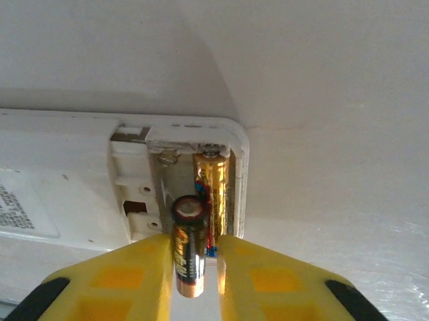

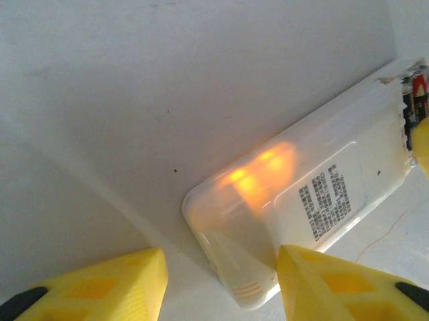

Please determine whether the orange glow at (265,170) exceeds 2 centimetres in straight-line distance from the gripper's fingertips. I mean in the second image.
Yes.
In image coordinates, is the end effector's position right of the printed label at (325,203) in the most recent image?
No.
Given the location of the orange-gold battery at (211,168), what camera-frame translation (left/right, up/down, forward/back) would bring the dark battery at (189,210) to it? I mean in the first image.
0.6 centimetres to the right, 1.2 centimetres up and 0.4 centimetres back.
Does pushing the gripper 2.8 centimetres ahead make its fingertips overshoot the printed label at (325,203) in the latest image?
Yes.
